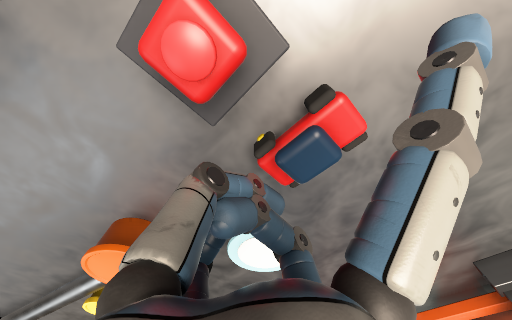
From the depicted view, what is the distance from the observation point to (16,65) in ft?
0.57

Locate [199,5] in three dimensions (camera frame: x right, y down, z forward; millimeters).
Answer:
(-26, -72, 94)

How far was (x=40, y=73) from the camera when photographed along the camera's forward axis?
0.584 feet

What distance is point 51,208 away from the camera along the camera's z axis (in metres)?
0.27

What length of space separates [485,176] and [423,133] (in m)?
0.30

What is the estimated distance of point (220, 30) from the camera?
3.91 inches

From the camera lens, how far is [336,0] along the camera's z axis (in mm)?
150

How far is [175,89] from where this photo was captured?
144 mm

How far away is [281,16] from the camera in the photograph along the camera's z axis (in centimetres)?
15.5

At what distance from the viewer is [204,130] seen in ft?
0.69

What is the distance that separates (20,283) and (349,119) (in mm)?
640

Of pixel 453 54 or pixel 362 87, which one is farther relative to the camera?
pixel 362 87

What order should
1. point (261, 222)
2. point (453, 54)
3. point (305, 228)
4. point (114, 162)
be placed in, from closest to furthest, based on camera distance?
point (453, 54)
point (261, 222)
point (114, 162)
point (305, 228)

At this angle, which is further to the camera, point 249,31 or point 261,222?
point 249,31

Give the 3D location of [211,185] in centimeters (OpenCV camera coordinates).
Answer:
(-1.6, 0.9, 7.3)

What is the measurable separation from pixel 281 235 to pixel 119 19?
195 millimetres

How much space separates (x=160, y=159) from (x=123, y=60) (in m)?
0.10

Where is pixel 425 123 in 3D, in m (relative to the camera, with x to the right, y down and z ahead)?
(0.043, -0.009, 0.051)

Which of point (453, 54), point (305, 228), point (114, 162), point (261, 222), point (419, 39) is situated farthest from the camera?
point (305, 228)

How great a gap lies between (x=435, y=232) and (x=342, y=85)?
0.558 feet

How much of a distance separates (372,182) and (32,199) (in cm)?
43.6

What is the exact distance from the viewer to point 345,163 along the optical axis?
0.23 m
